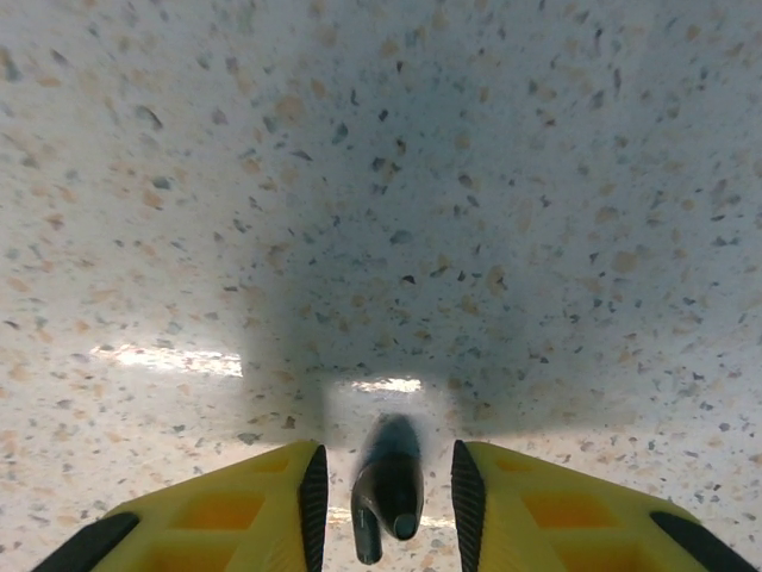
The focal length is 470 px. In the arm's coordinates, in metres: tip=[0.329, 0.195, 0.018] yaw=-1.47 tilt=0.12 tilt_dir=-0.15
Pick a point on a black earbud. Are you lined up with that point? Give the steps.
Black earbud: at (391, 474)
Where the gripper would land: (389, 464)
Offset right in the picture ≈ 0.001 m
Offset up in the picture ≈ -0.002 m
Picture right, in the arm's axes = (cos(yaw), sin(yaw)) = (cos(-1.47), sin(-1.47)) = (0.101, -0.995)
Picture up, in the arm's axes = (-sin(yaw), cos(yaw)) = (0.995, 0.101)
Move = offset right · picture right + offset up · picture up = 0.001 · (0.101, -0.995) + (-0.002) · (0.995, 0.101) = (-0.002, -0.001) m
Target = tip + move = (0.329, 0.195) + (-0.002, -0.001) = (0.327, 0.194) m
Distance to move = √((-0.002)² + (-0.001)²) = 0.002 m
Lined up (within 0.02 m)? 0.002 < 0.02, so yes
